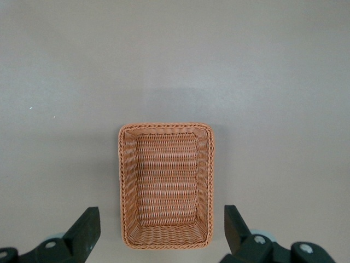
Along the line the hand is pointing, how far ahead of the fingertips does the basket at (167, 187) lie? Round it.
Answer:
About 42 centimeters along the axis.
